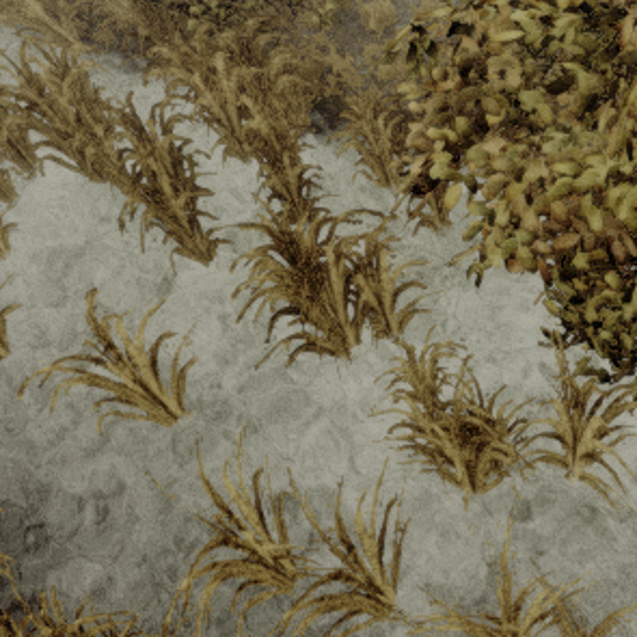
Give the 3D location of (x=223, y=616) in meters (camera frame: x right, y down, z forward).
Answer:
(-0.62, 2.07, 5.38)

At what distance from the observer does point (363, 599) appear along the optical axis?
14.2 ft

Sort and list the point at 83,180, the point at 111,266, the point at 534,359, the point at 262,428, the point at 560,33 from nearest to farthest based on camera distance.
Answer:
1. the point at 560,33
2. the point at 534,359
3. the point at 262,428
4. the point at 111,266
5. the point at 83,180

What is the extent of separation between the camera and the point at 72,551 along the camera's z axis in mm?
5948

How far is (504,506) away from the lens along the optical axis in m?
5.19

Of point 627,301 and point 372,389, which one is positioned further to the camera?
point 372,389

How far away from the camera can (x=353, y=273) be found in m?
5.22

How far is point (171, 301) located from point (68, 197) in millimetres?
2121

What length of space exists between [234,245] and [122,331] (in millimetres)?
2257

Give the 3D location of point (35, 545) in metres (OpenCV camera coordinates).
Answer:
(-2.15, 1.71, 6.06)

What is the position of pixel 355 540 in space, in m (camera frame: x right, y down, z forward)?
(0.31, 1.61, 5.38)

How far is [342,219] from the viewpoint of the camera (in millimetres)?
4686

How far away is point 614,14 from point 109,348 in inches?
152

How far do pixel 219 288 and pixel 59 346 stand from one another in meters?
1.57

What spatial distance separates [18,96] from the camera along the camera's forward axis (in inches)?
264

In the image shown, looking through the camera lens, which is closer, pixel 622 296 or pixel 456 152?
pixel 622 296

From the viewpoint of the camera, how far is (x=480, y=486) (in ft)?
16.4

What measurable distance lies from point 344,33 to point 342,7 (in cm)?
44

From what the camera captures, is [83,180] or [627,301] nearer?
[627,301]

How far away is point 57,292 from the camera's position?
739 cm

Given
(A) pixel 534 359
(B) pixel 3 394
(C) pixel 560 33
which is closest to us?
(C) pixel 560 33

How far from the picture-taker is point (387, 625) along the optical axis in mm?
5045

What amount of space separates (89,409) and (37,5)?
5.18m
